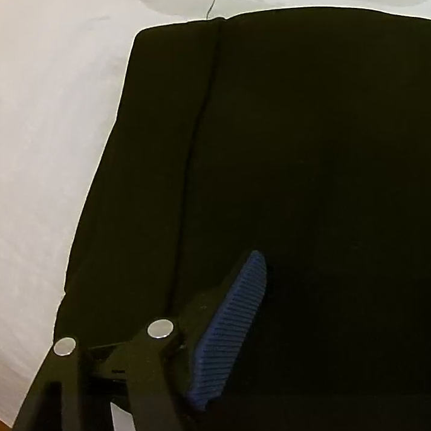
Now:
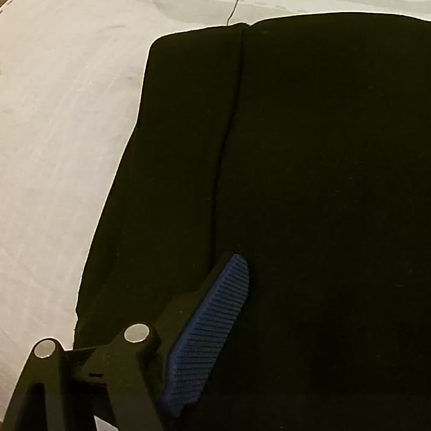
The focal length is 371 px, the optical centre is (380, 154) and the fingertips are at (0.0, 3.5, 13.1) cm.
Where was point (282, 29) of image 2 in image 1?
[258, 22]
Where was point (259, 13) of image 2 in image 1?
[237, 6]
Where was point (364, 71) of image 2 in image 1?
[331, 60]
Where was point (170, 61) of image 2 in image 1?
[151, 52]
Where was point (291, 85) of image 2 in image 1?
[262, 72]
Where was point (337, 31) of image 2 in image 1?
[310, 24]
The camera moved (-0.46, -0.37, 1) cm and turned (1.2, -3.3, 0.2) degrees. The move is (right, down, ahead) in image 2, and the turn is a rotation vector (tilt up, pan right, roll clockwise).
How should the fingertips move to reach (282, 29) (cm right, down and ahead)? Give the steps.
In image 1: (258, 22)
Lens distortion: too large to triangulate
Depth: about 14.8 cm
Right of the camera: about -4.2 cm
Down from the camera: about -5.3 cm
Offset = (right, down, depth) - fingertips = (-4.2, -5.3, 14.8) - (0.0, 3.5, 13.1) = (-4.2, -8.8, 1.7) cm
Would the fingertips close on that exact spot? no
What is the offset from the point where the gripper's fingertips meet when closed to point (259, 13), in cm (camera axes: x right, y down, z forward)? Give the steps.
In image 1: (237, 6)
Lens distortion: too large to triangulate
Depth: about 18.9 cm
Right of the camera: about -6.8 cm
Down from the camera: about -7.9 cm
Offset = (right, down, depth) - fingertips = (-6.8, -7.9, 18.9) - (0.0, 3.5, 13.1) = (-6.8, -11.4, 5.8) cm
Would the fingertips close on that exact spot? no
